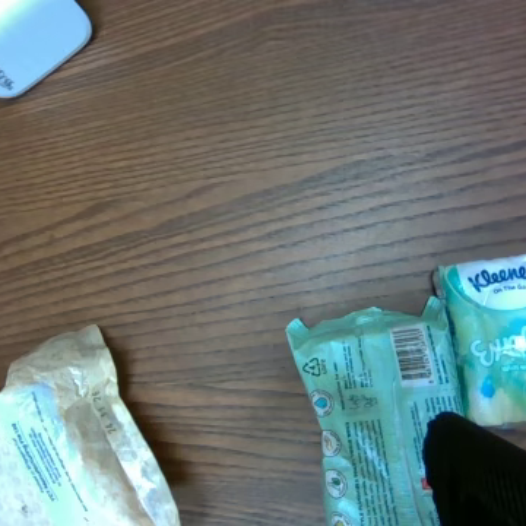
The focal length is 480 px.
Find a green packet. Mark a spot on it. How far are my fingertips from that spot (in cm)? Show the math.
Where the fingertips would meet: pixel (197, 434), depth ~ 9.5 cm
Green packet: pixel (373, 357), depth ~ 23.2 cm
Ahead = object depth - fingertip depth = 23.2 - 9.5 = 13.7 cm
Right of the fingertips ~ 8.6 cm
Down from the fingertips ~ 1.3 cm
Distance = sqrt(ahead**2 + right**2 + down**2) = sqrt(13.7**2 + 8.6**2 + 1.3**2) = 16.2 cm
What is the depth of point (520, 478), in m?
0.07
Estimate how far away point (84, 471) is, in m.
0.25
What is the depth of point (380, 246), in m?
0.26
